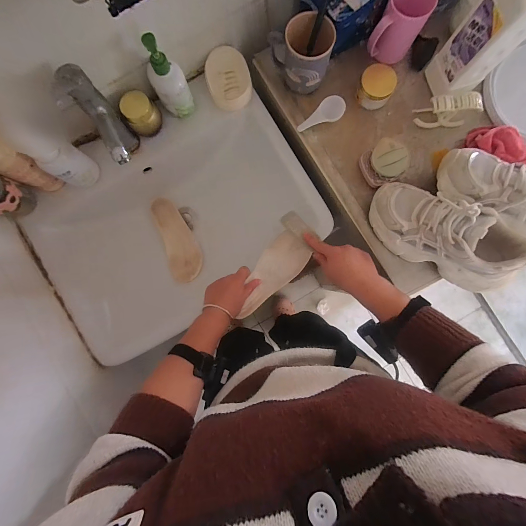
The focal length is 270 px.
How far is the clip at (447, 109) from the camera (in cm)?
53.0
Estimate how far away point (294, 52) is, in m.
0.47
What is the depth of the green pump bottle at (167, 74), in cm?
50.0
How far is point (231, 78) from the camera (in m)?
0.55
